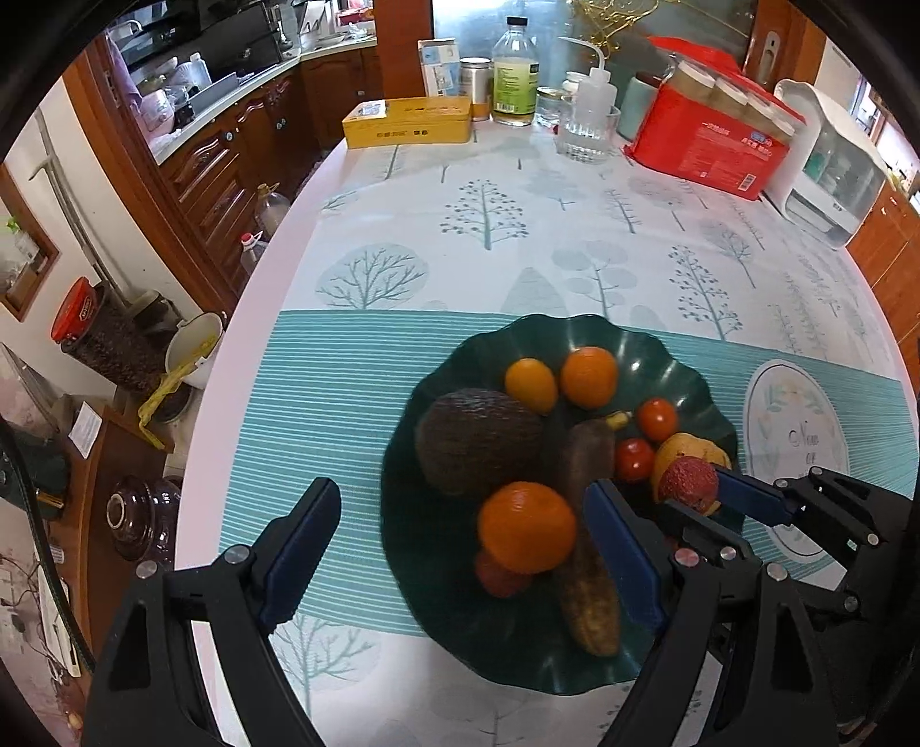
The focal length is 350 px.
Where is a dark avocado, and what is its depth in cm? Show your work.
Location: (477, 439)
Endpoints: (415, 437), (539, 448)
Span in pixels = √((539 − 415)² + (448 − 437)²) = 124 px
Actual span ≈ 6.4 cm
Distance from the camera = focal length × actual span / span in pixels = 350 × 6.4 / 124 = 18.1 cm
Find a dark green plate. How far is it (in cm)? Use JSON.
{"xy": [518, 642], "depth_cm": 15.6}
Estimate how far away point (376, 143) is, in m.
0.41
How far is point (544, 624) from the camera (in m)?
0.16
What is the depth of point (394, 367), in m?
0.25
